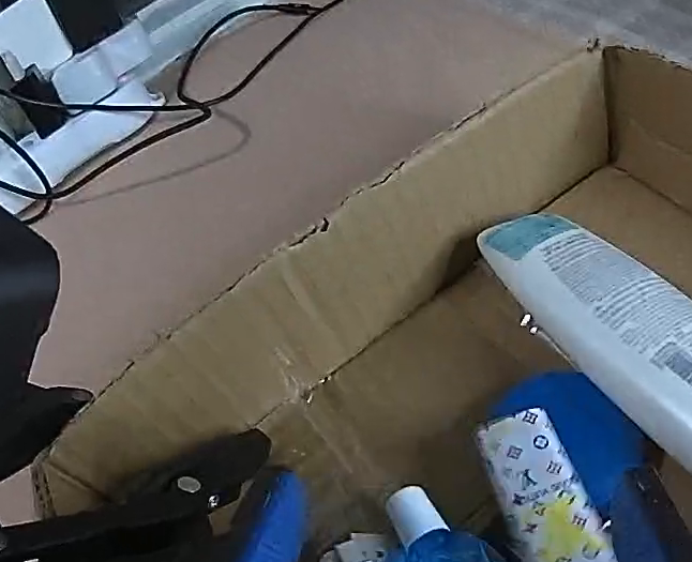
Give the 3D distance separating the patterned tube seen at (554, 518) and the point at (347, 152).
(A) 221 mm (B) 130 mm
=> (A)
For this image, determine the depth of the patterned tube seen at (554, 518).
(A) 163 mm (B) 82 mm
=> (A)
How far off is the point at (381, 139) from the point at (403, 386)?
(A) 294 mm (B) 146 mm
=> (B)
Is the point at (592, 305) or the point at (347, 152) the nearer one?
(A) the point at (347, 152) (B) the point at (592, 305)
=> (B)
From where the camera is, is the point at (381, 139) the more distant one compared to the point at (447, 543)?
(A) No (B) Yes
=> (B)
